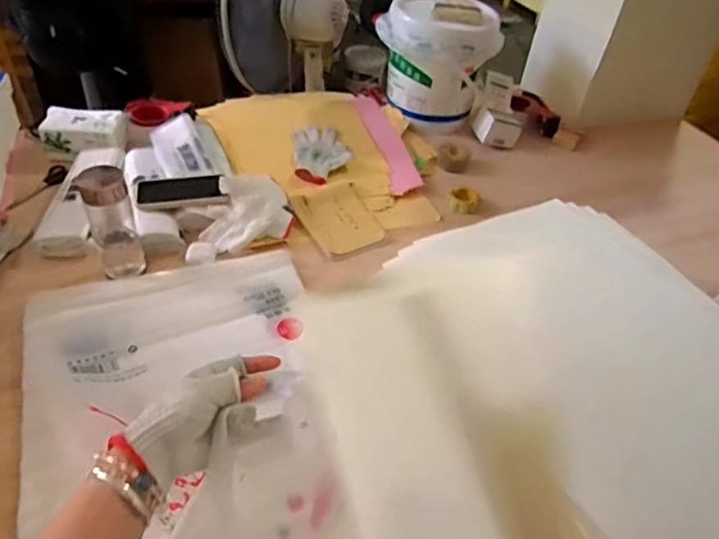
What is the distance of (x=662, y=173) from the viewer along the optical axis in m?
1.318

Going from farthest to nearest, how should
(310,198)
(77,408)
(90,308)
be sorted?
(310,198) → (90,308) → (77,408)

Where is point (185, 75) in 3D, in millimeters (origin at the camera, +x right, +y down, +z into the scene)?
(-768, -855, 2439)

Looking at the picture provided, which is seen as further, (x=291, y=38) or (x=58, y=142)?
(x=291, y=38)

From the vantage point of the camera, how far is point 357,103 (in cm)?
136.5

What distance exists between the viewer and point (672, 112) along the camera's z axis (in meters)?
1.486

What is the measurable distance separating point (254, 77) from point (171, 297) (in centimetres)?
83.4

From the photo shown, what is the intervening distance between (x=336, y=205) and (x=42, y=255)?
51.9 cm

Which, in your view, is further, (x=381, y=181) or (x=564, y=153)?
(x=564, y=153)

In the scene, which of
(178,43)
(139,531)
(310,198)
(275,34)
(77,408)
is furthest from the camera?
(178,43)

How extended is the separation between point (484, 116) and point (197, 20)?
1508 mm

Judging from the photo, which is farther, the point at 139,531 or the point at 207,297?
the point at 207,297

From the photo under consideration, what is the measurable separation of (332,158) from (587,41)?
0.710 m

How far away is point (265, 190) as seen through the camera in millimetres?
1004

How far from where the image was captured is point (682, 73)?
4.643ft

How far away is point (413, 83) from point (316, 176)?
0.370 m

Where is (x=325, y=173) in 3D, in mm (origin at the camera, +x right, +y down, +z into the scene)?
(-69, -197, 1131)

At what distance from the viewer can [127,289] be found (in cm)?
85.3

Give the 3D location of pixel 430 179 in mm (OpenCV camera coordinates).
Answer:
(151, -193, 1193)

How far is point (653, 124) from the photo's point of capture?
1489 mm

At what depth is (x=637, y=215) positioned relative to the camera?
3.874 ft

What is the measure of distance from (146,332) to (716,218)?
3.696 feet

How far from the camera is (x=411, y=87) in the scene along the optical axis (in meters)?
1.303
